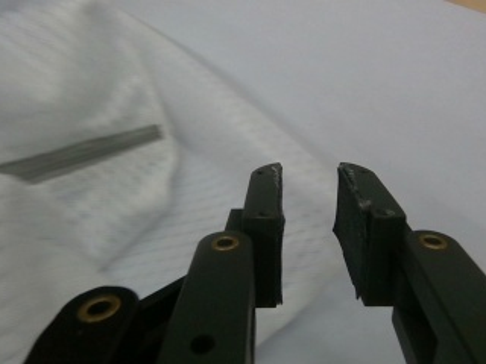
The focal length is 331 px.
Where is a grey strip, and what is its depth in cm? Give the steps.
Location: (76, 157)
Endpoints: (10, 175), (161, 134)
Apparent size = √((161 - 10)² + (175 - 134)²) = 156 px
True size ≈ 9.5 cm
Distance from the camera = focal length × true size / apparent size = 331 × 9.5 / 156 = 20.2 cm
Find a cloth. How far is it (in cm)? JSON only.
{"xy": [84, 205], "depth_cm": 18.8}
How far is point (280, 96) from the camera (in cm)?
22.0
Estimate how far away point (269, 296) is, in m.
0.079
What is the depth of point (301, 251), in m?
0.164
